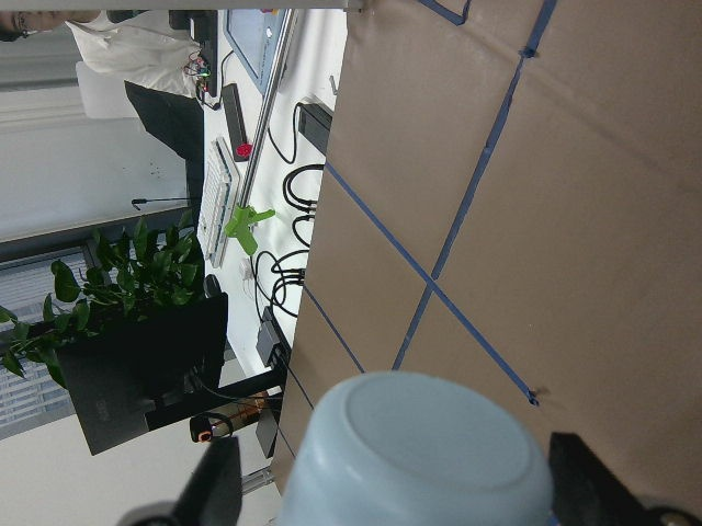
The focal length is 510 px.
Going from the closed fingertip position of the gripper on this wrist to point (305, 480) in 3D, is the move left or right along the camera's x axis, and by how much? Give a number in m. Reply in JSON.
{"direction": "left", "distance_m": 0.023}

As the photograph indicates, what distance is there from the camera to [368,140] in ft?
1.93

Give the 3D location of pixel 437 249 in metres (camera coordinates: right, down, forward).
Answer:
(0.088, -0.014, 0.533)

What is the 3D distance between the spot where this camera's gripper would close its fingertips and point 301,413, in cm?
90.6

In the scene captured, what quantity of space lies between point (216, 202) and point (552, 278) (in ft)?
3.30

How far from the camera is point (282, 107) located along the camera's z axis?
90.5 cm

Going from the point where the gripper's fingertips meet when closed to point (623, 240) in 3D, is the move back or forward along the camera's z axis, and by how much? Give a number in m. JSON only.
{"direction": "forward", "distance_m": 0.198}

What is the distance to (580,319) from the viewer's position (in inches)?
15.95

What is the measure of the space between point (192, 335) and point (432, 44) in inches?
30.69

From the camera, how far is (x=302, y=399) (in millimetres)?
996

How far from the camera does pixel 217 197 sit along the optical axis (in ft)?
4.16

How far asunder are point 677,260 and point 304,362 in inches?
27.52

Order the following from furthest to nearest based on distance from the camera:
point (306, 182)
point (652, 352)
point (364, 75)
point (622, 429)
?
1. point (306, 182)
2. point (364, 75)
3. point (622, 429)
4. point (652, 352)

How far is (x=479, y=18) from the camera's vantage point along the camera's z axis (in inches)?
16.28

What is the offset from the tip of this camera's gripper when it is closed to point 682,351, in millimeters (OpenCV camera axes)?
(210, 2, 182)

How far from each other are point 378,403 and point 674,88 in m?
0.30

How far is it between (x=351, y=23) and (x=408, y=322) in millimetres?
345

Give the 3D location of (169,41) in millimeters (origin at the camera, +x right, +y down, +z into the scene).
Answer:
(-506, -612, 1402)

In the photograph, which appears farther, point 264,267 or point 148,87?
point 148,87

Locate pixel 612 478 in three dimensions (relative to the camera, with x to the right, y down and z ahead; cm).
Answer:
(6.0, 5.0, 11.9)

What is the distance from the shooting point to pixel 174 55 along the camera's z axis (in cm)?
144.2

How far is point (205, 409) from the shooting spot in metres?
1.13

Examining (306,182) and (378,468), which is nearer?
(378,468)

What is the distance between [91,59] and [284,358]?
0.96m

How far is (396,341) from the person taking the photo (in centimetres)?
64.6

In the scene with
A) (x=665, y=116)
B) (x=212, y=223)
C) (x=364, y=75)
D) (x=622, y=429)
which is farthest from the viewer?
(x=212, y=223)

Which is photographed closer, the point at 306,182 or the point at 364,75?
the point at 364,75
